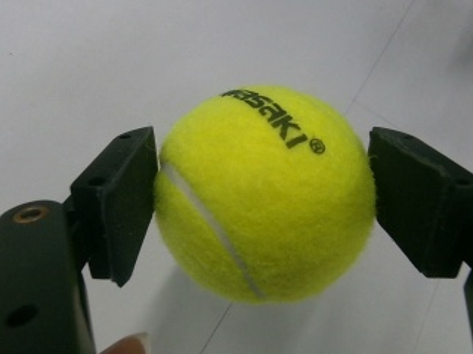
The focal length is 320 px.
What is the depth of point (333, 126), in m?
0.074
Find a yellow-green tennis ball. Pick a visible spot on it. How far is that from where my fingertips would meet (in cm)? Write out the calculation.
Where the fingertips would meet: at (255, 163), depth ≈ 10.8 cm
Yellow-green tennis ball: at (265, 193), depth ≈ 6.6 cm
Ahead = object depth - fingertip depth = 6.6 - 10.8 = -4.2 cm
Right of the fingertips ≈ 0.0 cm
Down from the fingertips ≈ 0.8 cm
Total distance = sqrt(ahead^2 + right^2 + down^2) = sqrt((-4.2)^2 + 0.0^2 + 0.8^2) = 4.3 cm
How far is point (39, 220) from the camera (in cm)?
7.1
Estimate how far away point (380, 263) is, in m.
0.178
